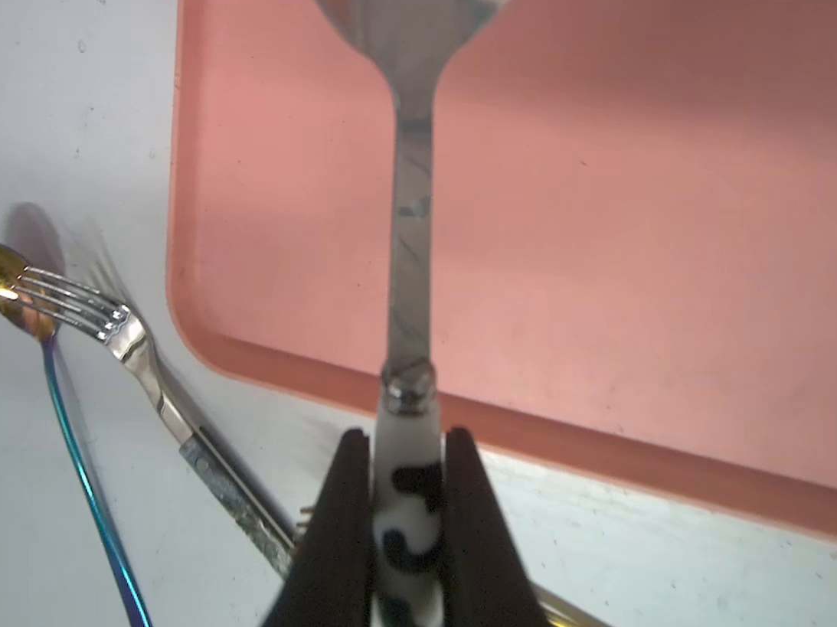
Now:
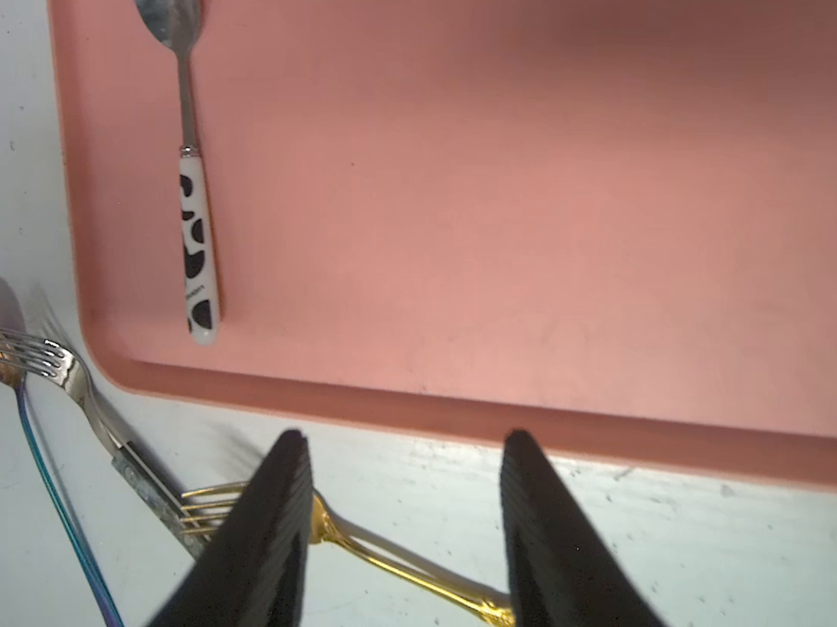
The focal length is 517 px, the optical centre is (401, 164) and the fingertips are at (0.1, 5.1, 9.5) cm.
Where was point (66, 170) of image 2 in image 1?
[177, 94]
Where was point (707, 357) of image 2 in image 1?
out of view
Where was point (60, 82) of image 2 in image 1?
out of view
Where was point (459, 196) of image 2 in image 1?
[716, 227]
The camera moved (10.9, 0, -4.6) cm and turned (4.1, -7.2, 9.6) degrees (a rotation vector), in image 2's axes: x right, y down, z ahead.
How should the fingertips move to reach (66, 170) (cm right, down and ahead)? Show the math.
Match in image 1: (177, 94)
Lens distortion: small
Corrected for the turn = (177, 94) rotated by (-4.1, 7.2, -9.6) degrees = (246, 165)
Parallax in x = 246 - 66 = 180 px
Pixels from centre = 246 - 401 = -155 px
Depth = (focal length * move right - pixels from centre * move ahead) / parallax = (517 * 10.9 - (-155) * (-4.6)) / 180 = (5635.3 - 713) / 180 = 4922.3 / 180 = 27.3 cm
Right of the camera = (x - centre x) * depth / focal length = (66 - 401) * 27.3 / 517 = -17.7 cm
Down from the camera = (y - centre y) * depth / focal length = (170 - 164) * 27.3 / 517 = 0.3 cm
From the fingertips = (right, down, depth) - fingertips = (-17.7, 0.3, 27.3) - (0.1, 5.1, 9.5) = (-17.8, -4.8, 17.8) cm
Between the fingers? no
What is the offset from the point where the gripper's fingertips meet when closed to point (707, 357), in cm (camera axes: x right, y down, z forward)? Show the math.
Match in image 1: out of view, so can't triangulate
Depth by eye ≈ 17.7 cm
Right of the camera ≈ 10.5 cm
Down from the camera ≈ 6.2 cm
From the fingertips = (right, down, depth) - fingertips = (10.5, 6.2, 17.7) - (0.1, 5.1, 9.5) = (10.4, 1.1, 8.2) cm
Between the fingers? no
